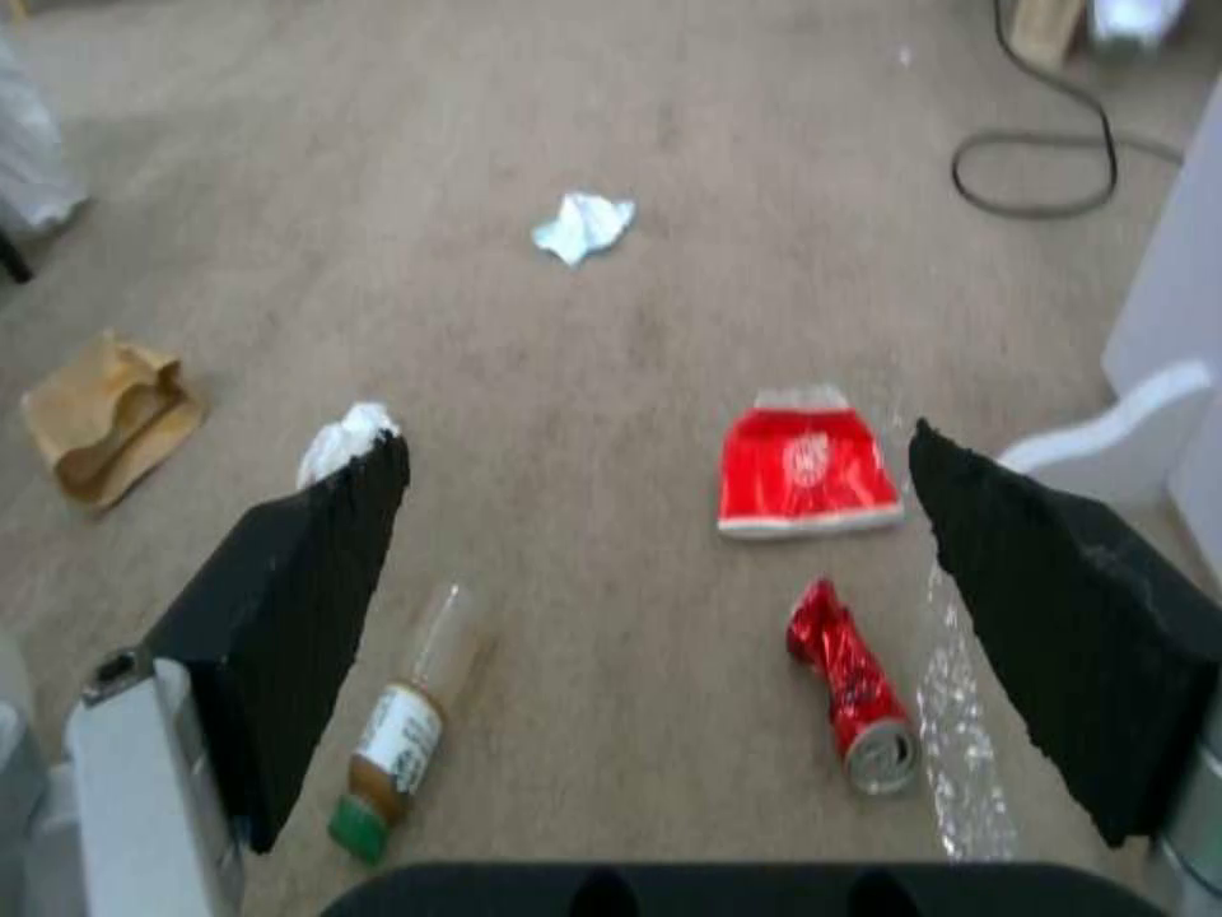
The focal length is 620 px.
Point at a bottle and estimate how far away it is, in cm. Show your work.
Position in the image: (405, 727)
Opposite edges: (376, 706), (439, 736)
Size in the image = sqrt((439 - 376)**2 + (736 - 706)**2) = 70 px
Actual size ~ 5.0 cm
Distance = focal length * actual size / size in the image = 620 * 5.0 / 70 = 44.3 cm
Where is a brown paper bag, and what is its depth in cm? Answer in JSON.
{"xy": [108, 415], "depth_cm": 71.5}
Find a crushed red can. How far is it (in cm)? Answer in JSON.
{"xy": [876, 740], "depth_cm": 41.9}
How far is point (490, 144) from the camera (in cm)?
112.0
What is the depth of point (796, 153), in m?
0.972
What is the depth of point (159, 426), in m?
0.745
